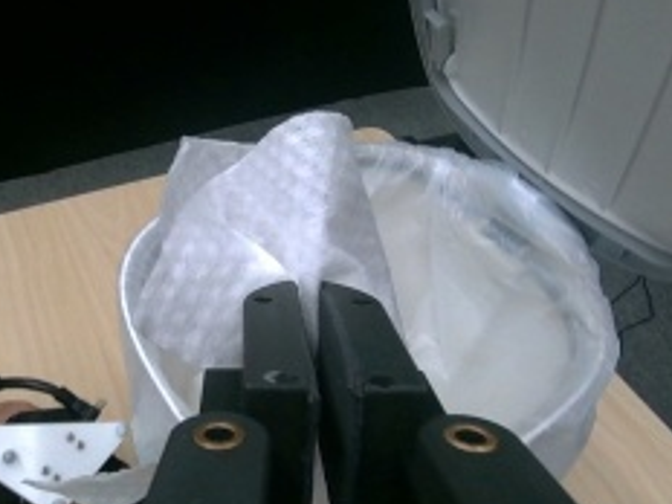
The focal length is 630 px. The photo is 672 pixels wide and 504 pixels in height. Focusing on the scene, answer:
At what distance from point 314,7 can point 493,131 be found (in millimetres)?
1201

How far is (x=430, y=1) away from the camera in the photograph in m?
0.32

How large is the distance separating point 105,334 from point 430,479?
507 millimetres

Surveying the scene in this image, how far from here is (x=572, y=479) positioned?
0.51 metres

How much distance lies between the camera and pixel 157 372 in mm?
239

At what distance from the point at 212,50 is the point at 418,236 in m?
1.12

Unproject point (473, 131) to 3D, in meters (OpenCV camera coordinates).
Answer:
(0.070, -0.062, 0.345)

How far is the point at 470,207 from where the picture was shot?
34.5 cm

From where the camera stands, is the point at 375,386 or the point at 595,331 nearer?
the point at 375,386

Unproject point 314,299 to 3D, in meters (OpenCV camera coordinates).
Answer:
(-0.004, 0.009, 0.114)

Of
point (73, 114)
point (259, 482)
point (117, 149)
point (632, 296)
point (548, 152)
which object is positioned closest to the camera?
point (259, 482)

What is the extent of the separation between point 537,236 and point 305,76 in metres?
1.33

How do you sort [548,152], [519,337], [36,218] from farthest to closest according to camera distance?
[36,218], [519,337], [548,152]

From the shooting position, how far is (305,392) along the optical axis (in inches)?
2.97

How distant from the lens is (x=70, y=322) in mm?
526

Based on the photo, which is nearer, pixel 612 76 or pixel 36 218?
pixel 612 76

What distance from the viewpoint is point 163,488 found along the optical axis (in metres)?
0.06

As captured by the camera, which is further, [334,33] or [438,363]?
[334,33]

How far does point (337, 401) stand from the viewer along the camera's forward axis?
8.2 cm

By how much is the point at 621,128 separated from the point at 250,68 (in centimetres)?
128.0

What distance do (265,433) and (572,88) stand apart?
25.5 cm

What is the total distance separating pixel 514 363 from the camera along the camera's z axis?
1.127 feet

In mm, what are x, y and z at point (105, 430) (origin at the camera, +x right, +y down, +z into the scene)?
(-125, 97, 324)
